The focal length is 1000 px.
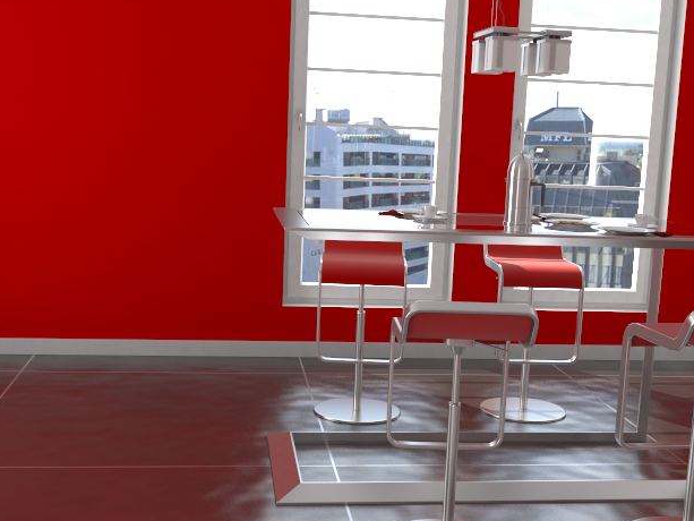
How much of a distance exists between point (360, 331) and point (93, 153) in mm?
1939

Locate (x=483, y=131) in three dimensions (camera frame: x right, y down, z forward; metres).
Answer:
(0.79, -0.74, 5.84)

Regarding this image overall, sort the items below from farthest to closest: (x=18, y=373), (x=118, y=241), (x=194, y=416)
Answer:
(x=118, y=241)
(x=18, y=373)
(x=194, y=416)

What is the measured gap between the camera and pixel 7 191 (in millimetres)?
5565

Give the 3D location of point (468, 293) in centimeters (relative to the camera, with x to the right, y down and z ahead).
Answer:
(72, 20, 596)

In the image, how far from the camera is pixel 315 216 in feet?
12.7

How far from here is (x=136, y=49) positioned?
555 centimetres

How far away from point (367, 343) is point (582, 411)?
57.0 inches

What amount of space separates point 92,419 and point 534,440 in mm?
1982

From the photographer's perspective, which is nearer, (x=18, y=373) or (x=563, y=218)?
(x=563, y=218)

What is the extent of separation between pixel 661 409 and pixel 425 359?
1.45 m

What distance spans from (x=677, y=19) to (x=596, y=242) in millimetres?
2924

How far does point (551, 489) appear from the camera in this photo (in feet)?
12.3

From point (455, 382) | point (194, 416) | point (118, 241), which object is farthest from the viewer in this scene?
point (118, 241)

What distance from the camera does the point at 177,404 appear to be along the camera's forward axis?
4793mm

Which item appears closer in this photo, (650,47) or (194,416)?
(194,416)

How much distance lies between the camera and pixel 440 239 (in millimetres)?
3570

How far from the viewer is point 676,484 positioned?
383 centimetres

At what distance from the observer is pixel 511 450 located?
4.30 metres

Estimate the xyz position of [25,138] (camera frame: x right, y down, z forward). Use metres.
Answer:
(-1.76, -0.66, 5.54)

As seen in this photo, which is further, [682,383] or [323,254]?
[682,383]

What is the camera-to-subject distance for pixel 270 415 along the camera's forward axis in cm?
468

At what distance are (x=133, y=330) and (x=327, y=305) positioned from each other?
113 centimetres
